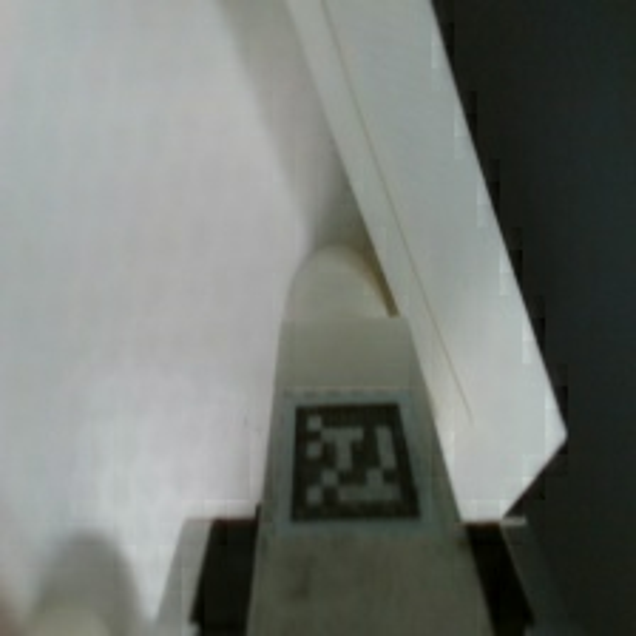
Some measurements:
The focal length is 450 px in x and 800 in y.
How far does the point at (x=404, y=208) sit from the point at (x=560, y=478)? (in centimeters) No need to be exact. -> 9 cm
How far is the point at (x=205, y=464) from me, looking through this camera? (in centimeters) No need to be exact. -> 15 cm
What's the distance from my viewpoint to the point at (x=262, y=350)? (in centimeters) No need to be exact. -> 15 cm
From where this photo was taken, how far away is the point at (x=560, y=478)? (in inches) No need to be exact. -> 6 in
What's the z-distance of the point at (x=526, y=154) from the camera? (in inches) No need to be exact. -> 6 in
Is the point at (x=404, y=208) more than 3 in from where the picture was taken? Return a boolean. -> True
